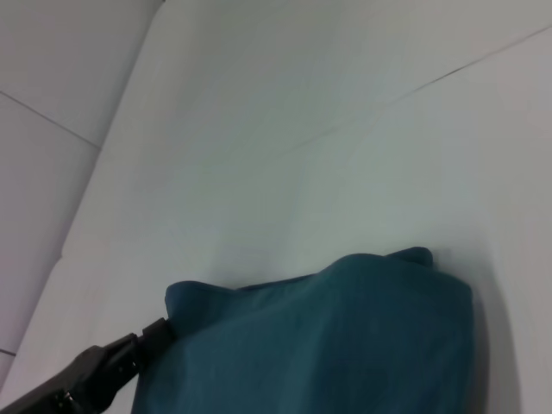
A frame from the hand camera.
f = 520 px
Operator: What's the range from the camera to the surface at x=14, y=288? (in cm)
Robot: Approximately 83.8 cm.
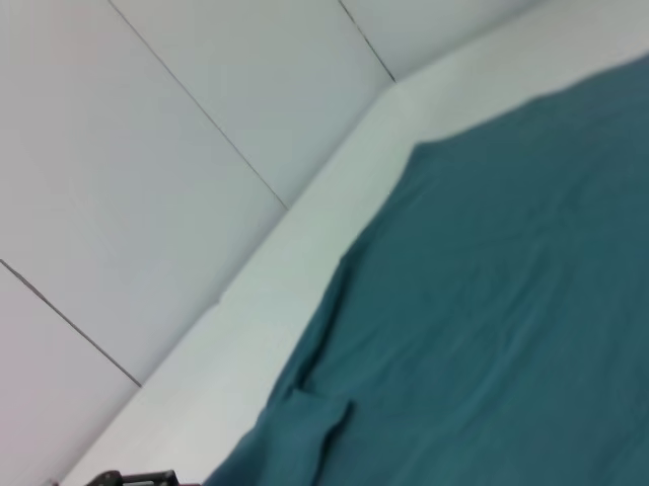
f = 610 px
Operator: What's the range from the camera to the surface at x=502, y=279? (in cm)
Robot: Approximately 48.3 cm.
